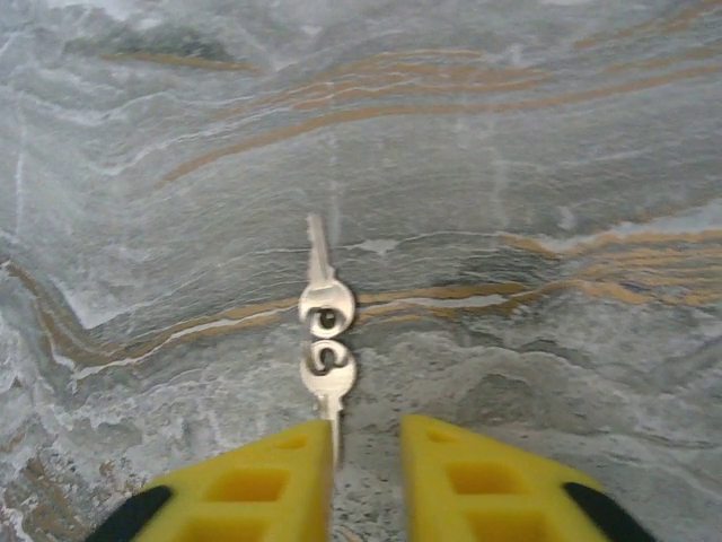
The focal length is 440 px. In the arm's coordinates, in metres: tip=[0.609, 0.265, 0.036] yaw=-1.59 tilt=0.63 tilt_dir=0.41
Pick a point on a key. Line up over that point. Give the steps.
Key: at (327, 299)
Going straight down, the gripper lands at: (379, 428)
Error right in the picture ≈ -0.012 m
Error up in the picture ≈ 0.030 m
Picture right, in the arm's axes = (cos(yaw), sin(yaw)) = (cos(-1.59), sin(-1.59)) = (-0.019, -1.000)
Picture up, in the arm's axes = (-sin(yaw), cos(yaw)) = (1.000, -0.019)
Move = error right · picture right + error up · picture up = -0.012 · (-0.019, -1.000) + 0.030 · (1.000, -0.019) = (0.030, 0.011) m
New position = tip + move = (0.609, 0.265) + (0.030, 0.011) = (0.639, 0.276) m
Distance to move = √(0.030² + 0.011²) = 0.032 m
Already lined up (within 0.02 m)? 0.032 ≥ 0.02, so no
